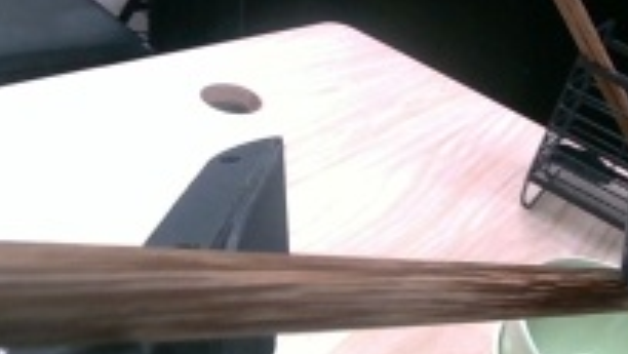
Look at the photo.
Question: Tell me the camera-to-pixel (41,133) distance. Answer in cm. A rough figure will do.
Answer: 45

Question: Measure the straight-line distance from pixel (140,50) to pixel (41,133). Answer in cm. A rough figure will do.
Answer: 70

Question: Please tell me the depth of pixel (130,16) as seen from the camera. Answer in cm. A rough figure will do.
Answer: 121

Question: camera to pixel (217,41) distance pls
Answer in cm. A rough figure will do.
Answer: 168

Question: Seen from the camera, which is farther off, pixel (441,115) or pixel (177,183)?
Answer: pixel (441,115)

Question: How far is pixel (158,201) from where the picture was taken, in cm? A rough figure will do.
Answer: 42

